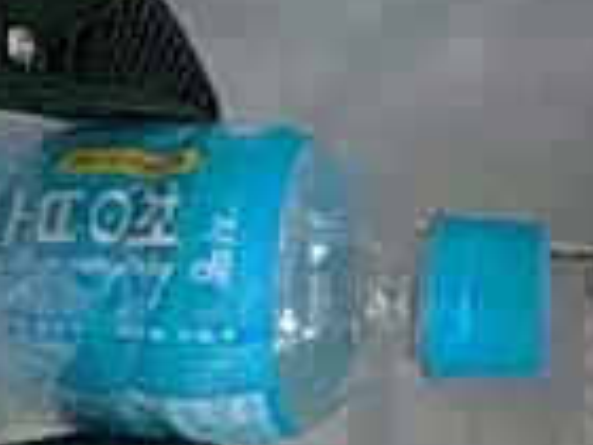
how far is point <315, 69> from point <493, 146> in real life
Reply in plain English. I get 7.5 cm.
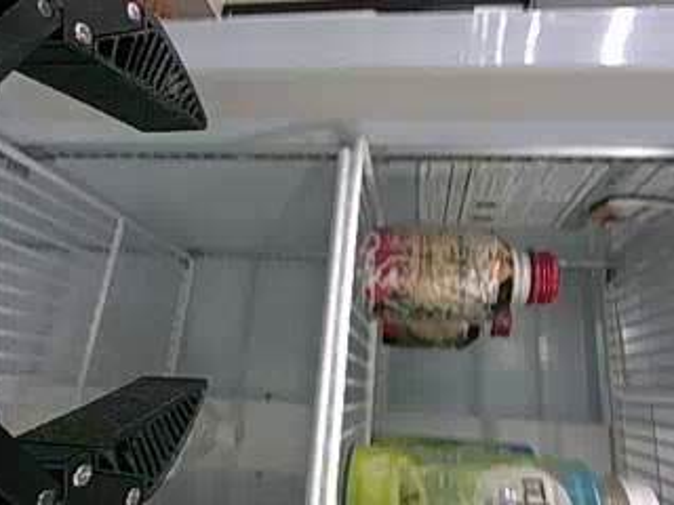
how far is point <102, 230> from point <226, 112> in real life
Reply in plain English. I get 27.3 cm.
